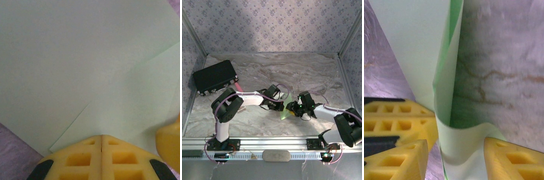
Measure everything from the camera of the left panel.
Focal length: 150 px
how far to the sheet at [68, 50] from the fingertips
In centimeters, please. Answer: 5.7 centimeters
